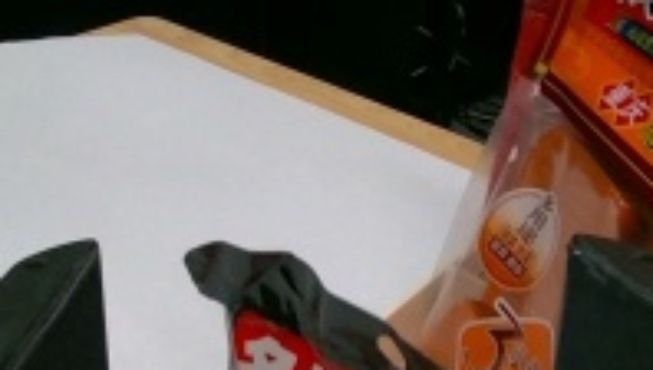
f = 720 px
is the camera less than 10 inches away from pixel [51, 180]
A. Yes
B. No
B.

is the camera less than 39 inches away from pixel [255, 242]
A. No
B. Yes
B.

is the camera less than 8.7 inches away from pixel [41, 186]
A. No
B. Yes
A.

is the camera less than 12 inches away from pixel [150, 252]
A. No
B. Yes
A.

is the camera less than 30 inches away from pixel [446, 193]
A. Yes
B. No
A.

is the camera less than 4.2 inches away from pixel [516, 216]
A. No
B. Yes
A.

